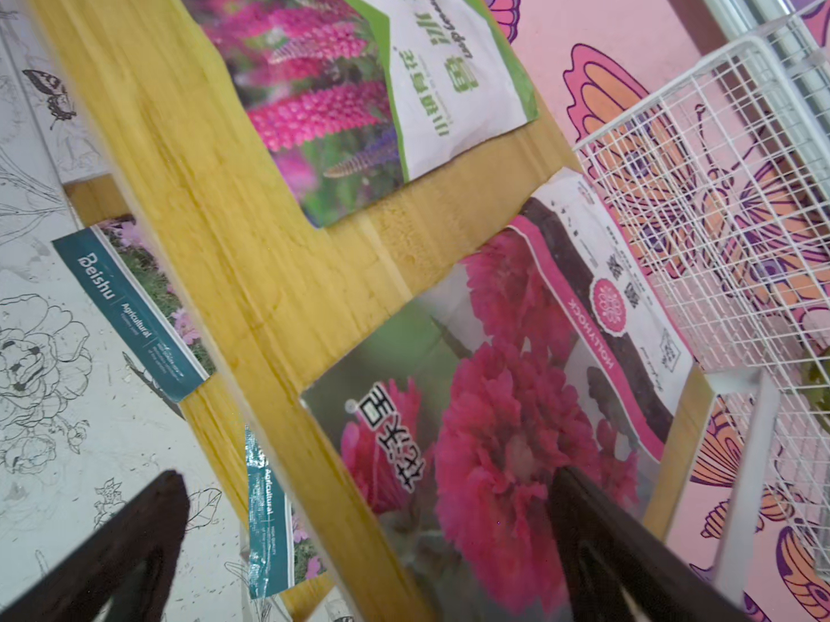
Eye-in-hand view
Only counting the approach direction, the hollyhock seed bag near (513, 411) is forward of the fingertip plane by 1.4 inches.
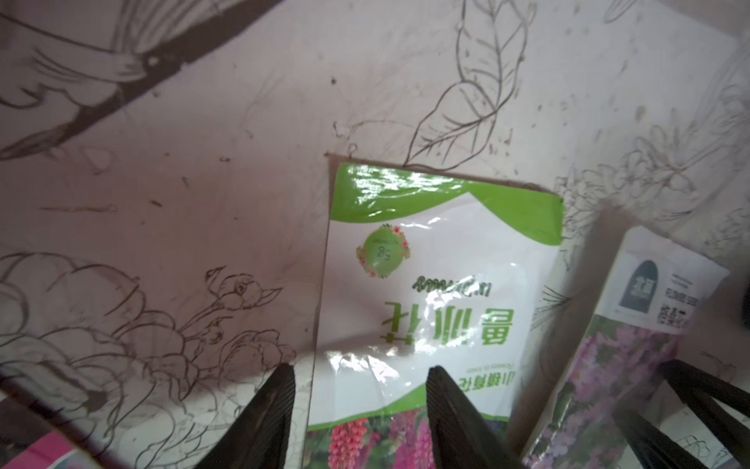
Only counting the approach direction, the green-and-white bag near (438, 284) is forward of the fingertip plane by 1.0 inches.
